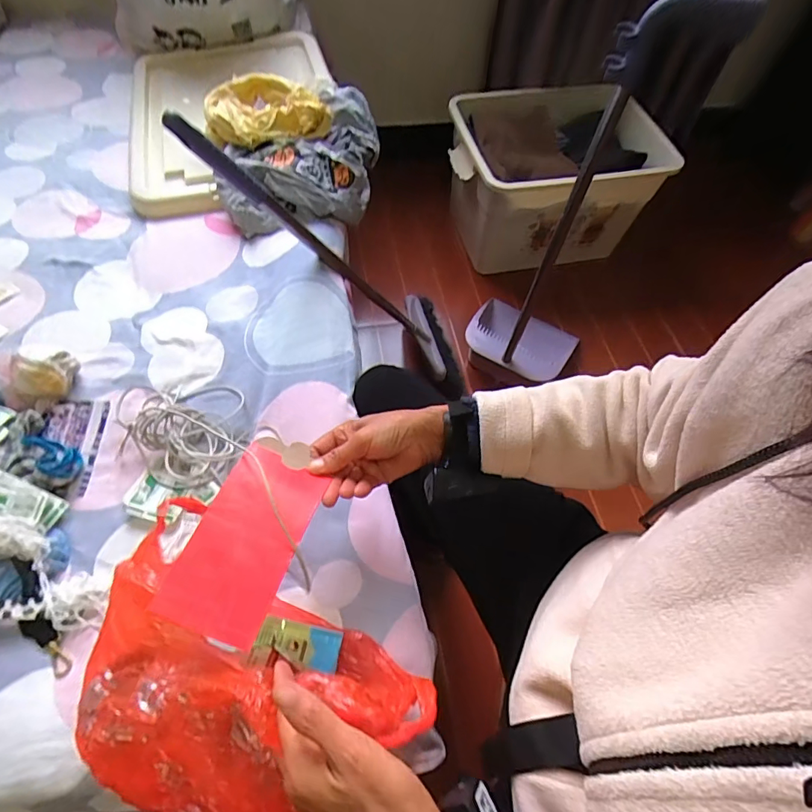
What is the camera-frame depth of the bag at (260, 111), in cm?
80.1
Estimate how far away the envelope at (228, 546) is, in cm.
39.9
